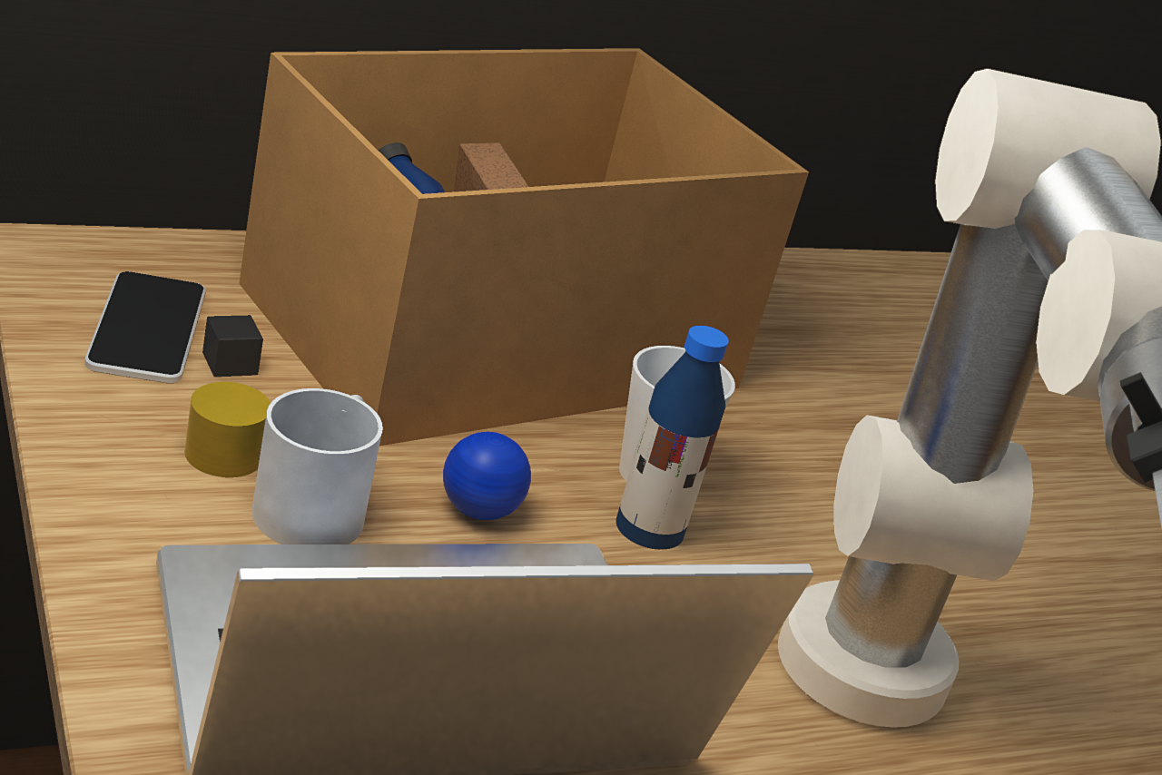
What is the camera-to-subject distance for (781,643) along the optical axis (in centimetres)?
121.0

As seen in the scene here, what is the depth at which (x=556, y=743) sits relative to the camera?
3.394 ft

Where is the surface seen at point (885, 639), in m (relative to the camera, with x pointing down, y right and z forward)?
(0.174, 0.211, 1.163)

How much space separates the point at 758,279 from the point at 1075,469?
1.166 ft

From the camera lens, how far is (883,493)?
1091 mm

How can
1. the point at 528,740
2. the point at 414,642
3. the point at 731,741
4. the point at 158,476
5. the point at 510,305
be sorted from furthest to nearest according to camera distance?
the point at 510,305, the point at 158,476, the point at 731,741, the point at 528,740, the point at 414,642

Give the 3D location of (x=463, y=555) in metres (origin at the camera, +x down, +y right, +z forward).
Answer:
(0.122, -0.085, 1.212)

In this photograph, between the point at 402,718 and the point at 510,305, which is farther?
the point at 510,305

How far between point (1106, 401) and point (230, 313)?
808mm

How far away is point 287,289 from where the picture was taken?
55.61 inches

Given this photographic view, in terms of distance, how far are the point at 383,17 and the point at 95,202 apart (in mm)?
359

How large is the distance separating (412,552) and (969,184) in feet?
1.532

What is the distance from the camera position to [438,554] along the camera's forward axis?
1207 mm

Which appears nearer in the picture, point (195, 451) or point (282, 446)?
point (282, 446)

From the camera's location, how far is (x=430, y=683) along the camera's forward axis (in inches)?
37.40

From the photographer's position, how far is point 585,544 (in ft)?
4.123

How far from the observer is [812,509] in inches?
54.76
